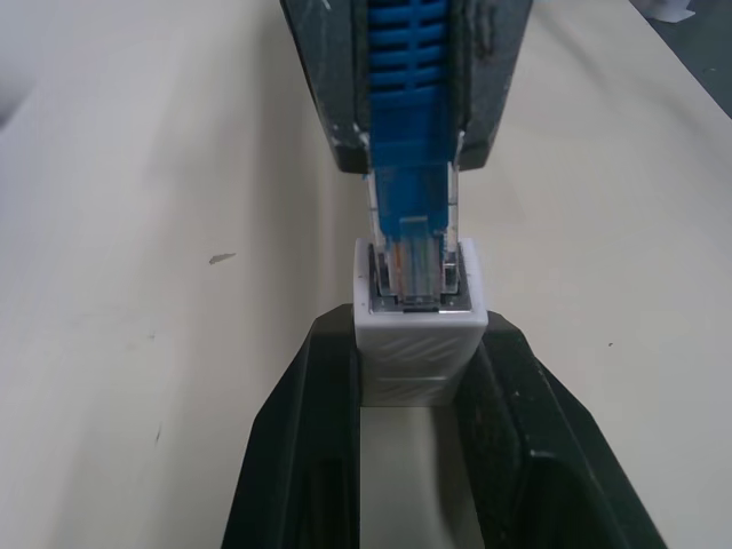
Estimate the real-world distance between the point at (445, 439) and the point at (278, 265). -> Roughly 6.0 cm in a straight line.
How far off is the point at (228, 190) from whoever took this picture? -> I'd say 13.7 cm.
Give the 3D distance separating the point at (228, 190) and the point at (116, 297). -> Estimated: 4.5 cm.
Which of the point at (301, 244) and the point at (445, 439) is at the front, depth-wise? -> That would be the point at (445, 439).
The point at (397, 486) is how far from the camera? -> Depth: 8.2 cm.
